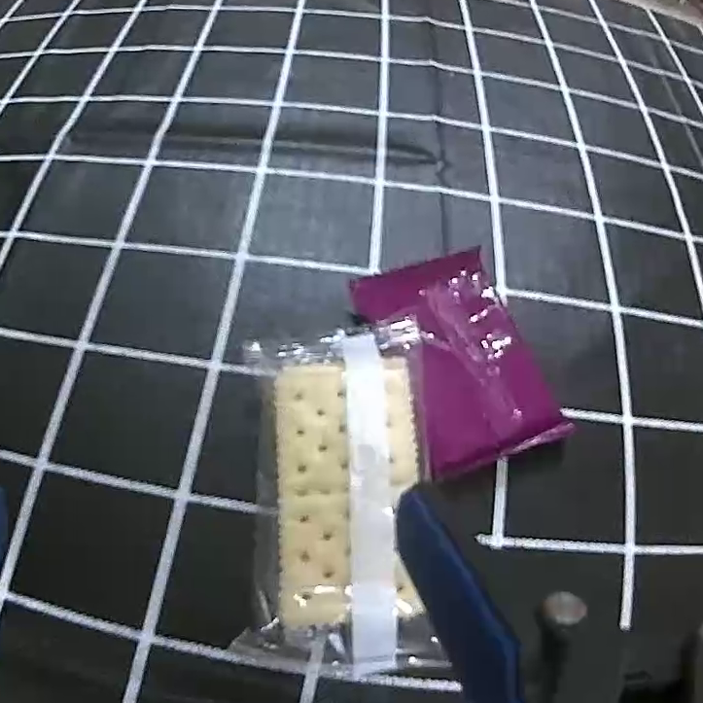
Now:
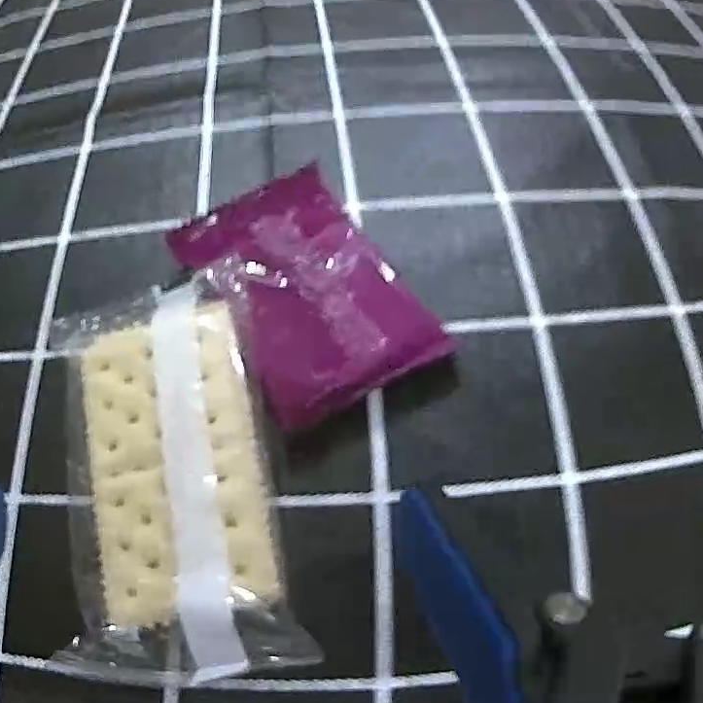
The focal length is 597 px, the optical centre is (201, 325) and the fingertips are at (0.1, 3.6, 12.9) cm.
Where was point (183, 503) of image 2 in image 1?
[362, 527]
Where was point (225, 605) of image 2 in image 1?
[390, 615]
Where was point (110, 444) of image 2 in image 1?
[299, 466]
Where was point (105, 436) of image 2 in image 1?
[295, 458]
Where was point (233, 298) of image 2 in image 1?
[410, 356]
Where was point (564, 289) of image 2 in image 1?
[649, 397]
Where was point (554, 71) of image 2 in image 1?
[668, 197]
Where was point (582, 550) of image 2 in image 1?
[629, 604]
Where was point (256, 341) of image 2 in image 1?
[425, 398]
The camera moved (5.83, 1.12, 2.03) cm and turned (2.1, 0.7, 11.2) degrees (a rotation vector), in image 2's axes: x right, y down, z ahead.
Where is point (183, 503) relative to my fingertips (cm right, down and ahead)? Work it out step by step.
In image 1: (362, 527)
Lens distortion: significant, but it mostly cancels in the depth
With the camera's turn undone = (362, 527) rotated by (-2.1, -0.7, -11.2) degrees = (395, 516)
Shift in x = 395 − 183 = 212 px
Pixels from centre = 395 − 201 = 194 px
Depth = (focal length × move right − pixels from centre × move ahead) ÷ shift = (597 × 5.83 − 194 × 2.03) ÷ 212 = (3480.51 − 393.82) ÷ 212 = 3086.69 ÷ 212 = 14.6 cm
Right of the camera ≈ -0.4 cm
Down from the camera ≈ 4.5 cm
From the fingertips = (right, down, depth) − fingertips = (-0.4, 4.5, 14.6) − (0.1, 3.6, 12.9) = (-0.5, 0.9, 1.7) cm
Between the fingers? maybe
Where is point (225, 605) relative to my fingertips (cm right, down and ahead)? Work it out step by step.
In image 1: (390, 615)
Lens distortion: too large to triangulate
Estimated depth ≈ 12.2 cm
Right of the camera ≈ 0.5 cm
Down from the camera ≈ 6.2 cm
From the fingertips = (right, down, depth) − fingertips = (0.5, 6.2, 12.2) − (0.1, 3.6, 12.9) = (0.4, 2.6, -0.7) cm
Between the fingers? no
